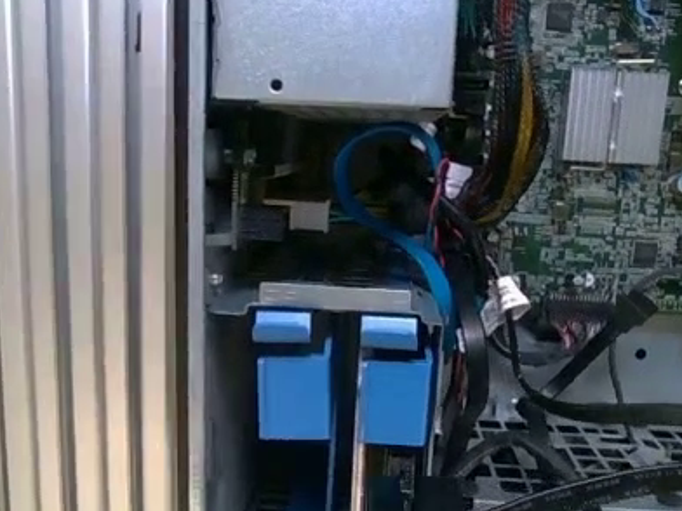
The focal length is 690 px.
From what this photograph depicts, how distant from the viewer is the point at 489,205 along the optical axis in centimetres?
26.5

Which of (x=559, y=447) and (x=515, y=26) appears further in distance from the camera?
(x=559, y=447)

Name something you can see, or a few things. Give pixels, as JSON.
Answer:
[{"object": "flat black disk wire", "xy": [630, 477]}]

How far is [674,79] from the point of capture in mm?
311

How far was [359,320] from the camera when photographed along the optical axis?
0.687 ft

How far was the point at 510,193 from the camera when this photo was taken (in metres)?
0.26

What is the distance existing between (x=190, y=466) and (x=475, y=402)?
101 millimetres

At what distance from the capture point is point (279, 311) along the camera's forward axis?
0.662 feet

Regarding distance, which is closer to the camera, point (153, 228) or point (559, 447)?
point (559, 447)

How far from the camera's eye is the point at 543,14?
31.0 cm

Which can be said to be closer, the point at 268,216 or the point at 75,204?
the point at 268,216

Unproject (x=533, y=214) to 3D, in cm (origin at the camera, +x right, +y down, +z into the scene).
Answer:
(9.1, -1.9, 32.5)

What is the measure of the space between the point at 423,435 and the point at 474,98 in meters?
0.16

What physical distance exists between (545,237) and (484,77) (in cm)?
8.0

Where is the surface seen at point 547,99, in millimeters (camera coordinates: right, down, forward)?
(94, -71, 316)

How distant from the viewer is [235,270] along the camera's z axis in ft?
0.72

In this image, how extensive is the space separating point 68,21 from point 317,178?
0.17 m

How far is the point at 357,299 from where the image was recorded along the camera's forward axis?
198mm
